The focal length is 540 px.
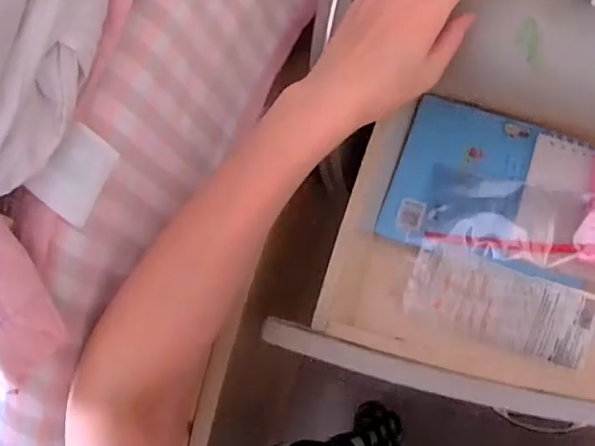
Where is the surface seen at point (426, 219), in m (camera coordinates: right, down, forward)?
(0.136, -0.004, 0.554)

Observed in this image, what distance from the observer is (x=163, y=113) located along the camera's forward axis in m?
0.352

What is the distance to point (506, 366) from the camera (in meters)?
0.511

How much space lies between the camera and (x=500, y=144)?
554mm

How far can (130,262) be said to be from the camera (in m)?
0.347

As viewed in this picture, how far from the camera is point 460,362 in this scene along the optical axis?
527 millimetres

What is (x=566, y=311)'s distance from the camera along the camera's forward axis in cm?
50.2

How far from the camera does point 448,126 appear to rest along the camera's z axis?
578 millimetres

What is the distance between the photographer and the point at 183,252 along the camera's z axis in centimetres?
30.9

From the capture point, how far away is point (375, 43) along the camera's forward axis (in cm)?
31.9
